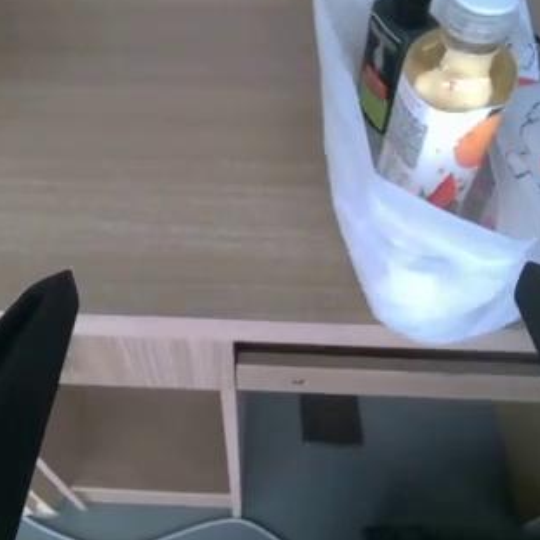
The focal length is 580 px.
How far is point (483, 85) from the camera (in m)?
0.34
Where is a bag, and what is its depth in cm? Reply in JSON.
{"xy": [440, 263], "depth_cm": 32.4}
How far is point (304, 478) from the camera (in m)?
1.06
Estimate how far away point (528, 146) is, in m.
0.38
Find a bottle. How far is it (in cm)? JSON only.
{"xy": [455, 85], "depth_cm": 33.9}
